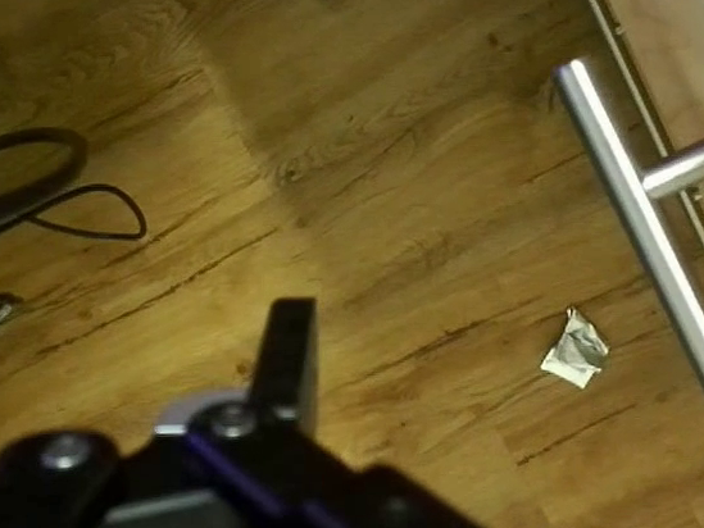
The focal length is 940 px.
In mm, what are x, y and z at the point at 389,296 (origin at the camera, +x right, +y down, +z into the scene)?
(41, 35, 1016)

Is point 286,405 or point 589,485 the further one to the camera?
point 589,485

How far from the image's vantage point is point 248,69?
3.174 feet

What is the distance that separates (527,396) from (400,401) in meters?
0.140

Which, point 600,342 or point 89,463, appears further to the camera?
point 600,342

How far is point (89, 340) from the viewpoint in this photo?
1066 millimetres

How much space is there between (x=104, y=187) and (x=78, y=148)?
51mm

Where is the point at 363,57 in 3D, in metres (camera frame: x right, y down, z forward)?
(0.012, -0.212, 0.952)

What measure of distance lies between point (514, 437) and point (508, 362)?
0.090 meters

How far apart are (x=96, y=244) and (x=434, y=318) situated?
37.3 cm

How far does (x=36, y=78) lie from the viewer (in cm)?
99.3

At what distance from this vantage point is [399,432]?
105.7 cm

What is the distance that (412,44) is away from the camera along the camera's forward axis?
94.3 cm

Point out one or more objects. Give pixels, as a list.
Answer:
- metal bar handle [676,276]

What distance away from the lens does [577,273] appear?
0.987m

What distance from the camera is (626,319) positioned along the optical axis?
994 mm

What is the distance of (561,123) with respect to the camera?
948mm

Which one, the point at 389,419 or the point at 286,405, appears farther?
the point at 389,419
